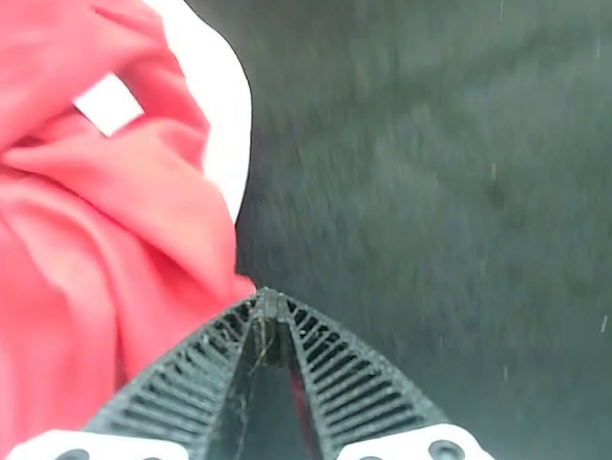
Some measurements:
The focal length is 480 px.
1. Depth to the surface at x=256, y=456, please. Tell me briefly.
From the lens, the surface at x=256, y=456 is about 16.1 centimetres away.
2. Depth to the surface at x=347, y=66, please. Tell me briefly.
From the lens, the surface at x=347, y=66 is about 21.0 centimetres away.
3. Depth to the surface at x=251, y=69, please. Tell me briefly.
From the lens, the surface at x=251, y=69 is about 21.6 centimetres away.
